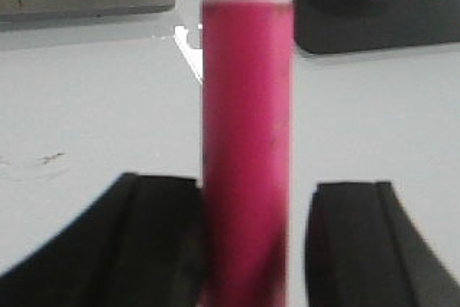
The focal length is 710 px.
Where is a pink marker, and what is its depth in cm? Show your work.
Location: (248, 5)
Opposite edges: (204, 202), (287, 202)
Size in pixels = 287 - 204 = 83 px
Real size: about 1.2 cm
Depth = focal length * real size / size in pixels = 710 * 1.2 / 83 = 10.3 cm
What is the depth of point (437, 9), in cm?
48.3
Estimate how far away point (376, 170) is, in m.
0.343
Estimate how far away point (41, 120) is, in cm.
31.1
